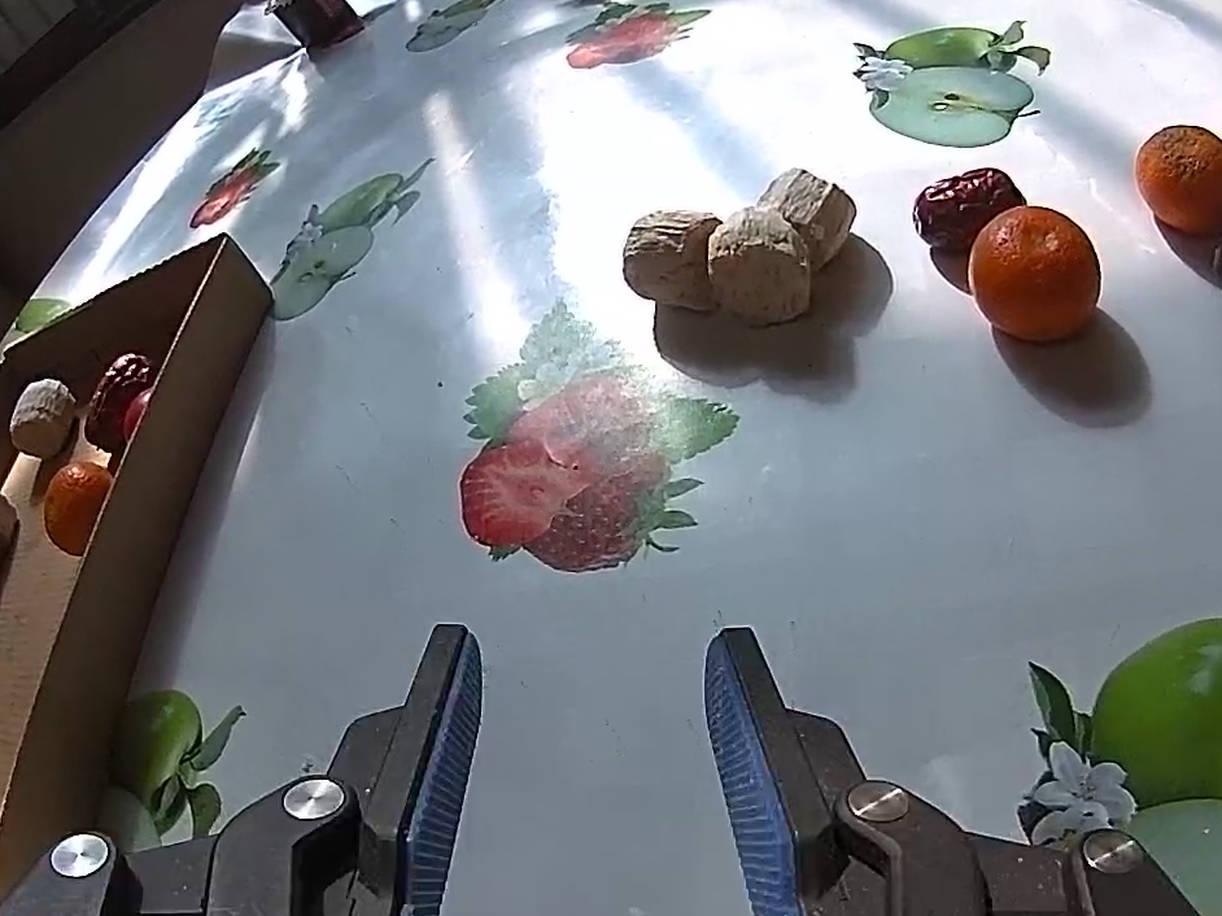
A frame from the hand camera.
Prompt: Making a two-panel strip of the dark red fruit at pixel 955,209 and the beige chunk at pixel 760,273 arranged as they are in the photo, which panel goes on the left, the dark red fruit at pixel 955,209 or the beige chunk?
Options: the beige chunk | the dark red fruit
Response: the beige chunk

Prompt: From the camera's view, which of right or left makes the statement 'the dark red fruit at pixel 955,209 lies to the ___ of the beige chunk' true?
Options: left | right
Response: right

